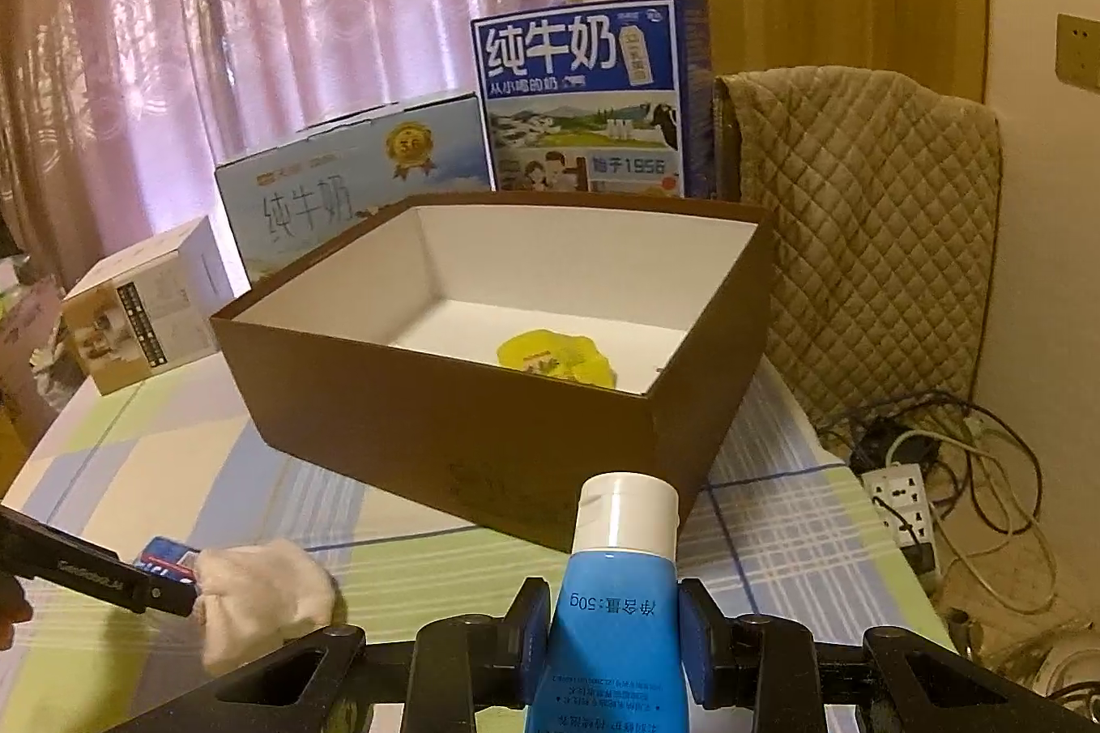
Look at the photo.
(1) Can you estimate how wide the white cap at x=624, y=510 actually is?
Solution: 1.0 inches
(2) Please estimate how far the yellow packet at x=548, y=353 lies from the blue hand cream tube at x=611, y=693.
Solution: 13.5 inches
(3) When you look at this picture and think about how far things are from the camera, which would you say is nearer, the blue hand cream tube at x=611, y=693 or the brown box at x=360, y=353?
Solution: The blue hand cream tube
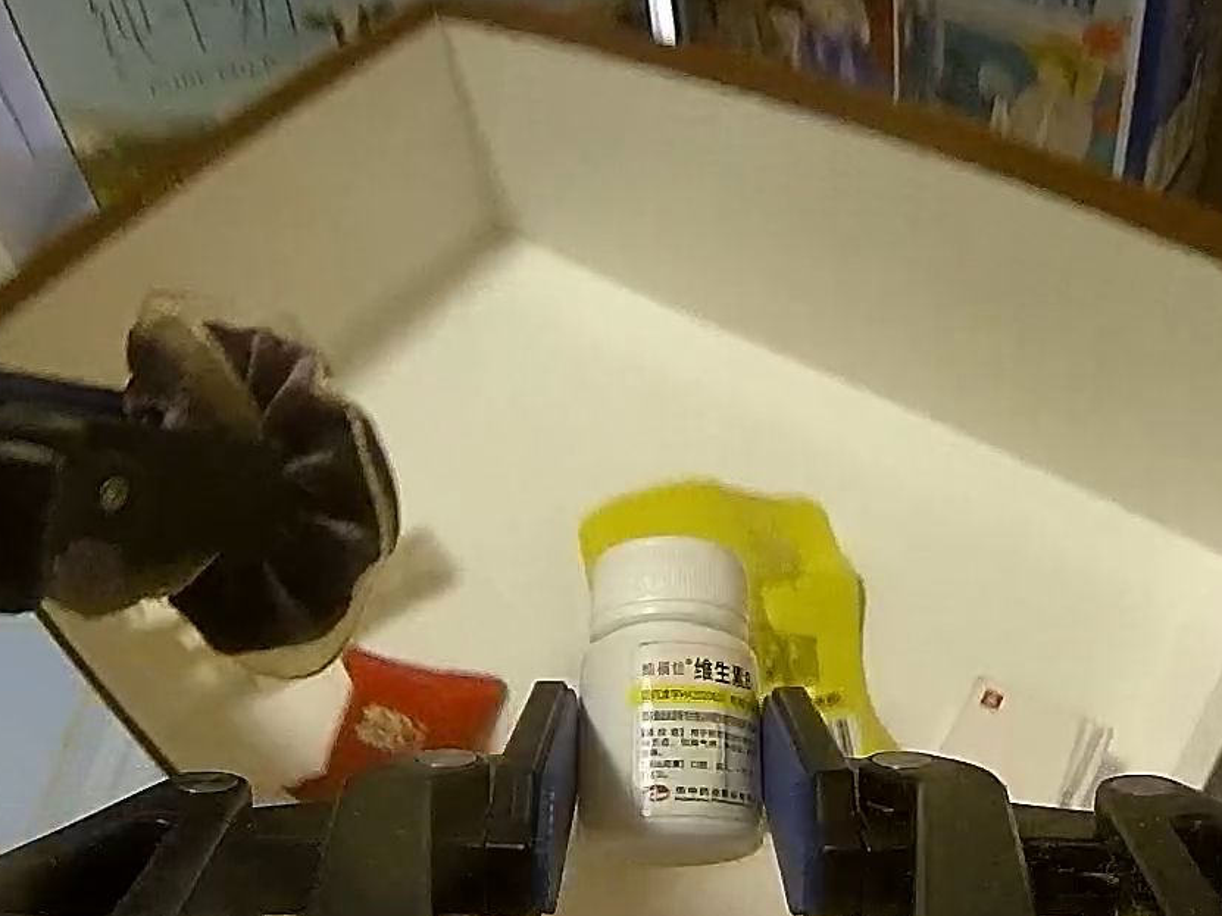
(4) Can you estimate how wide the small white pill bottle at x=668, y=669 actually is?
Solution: 0.9 inches
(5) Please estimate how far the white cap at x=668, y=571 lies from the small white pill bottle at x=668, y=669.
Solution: 0.6 inches
